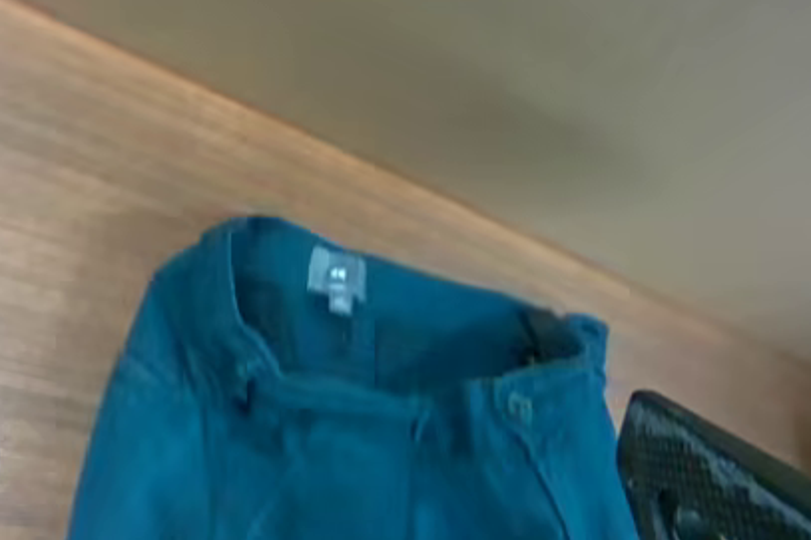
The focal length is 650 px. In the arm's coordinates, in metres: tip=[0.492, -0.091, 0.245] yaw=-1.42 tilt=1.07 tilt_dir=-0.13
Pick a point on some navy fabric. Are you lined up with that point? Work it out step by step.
Navy fabric: at (393, 425)
Spot straight below the gripper: (50, 531)
Error right in the picture: about 0.159 m
Error up in the picture: about 0.055 m
Picture right, in the arm's axes = (cos(yaw), sin(yaw)) = (cos(-1.42), sin(-1.42)) = (0.150, -0.989)
Picture up, in the arm's axes = (-sin(yaw), cos(yaw)) = (0.989, 0.150)
Move = error right * picture right + error up * picture up = 0.159 * (0.150, -0.989) + 0.055 * (0.989, 0.150) = (0.078, -0.149) m
Target = tip + move = (0.492, -0.091) + (0.078, -0.149) = (0.570, -0.240) m
Distance to move = sqrt(0.078^2 + (-0.149)^2) = 0.168 m
Lined up (within 0.02 m)? 0.168 >= 0.02, so no
